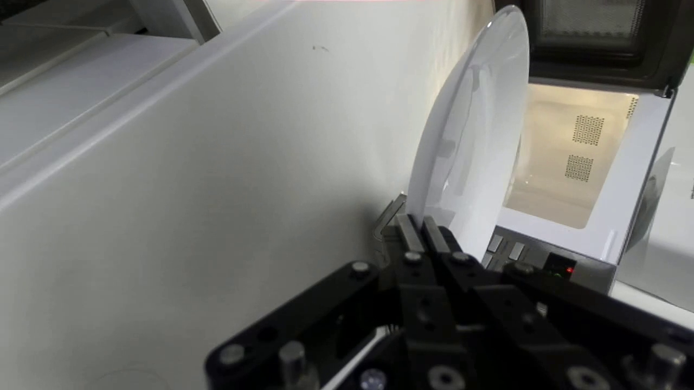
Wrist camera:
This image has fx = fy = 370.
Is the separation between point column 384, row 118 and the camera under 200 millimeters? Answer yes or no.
No.

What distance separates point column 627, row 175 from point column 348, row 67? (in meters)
0.367 meters.

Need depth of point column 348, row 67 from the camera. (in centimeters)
35.9 centimeters.

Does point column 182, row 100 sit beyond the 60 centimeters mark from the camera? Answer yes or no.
No.

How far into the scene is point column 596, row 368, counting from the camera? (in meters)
0.073 meters.

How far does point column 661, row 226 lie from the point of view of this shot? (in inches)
22.0 inches.

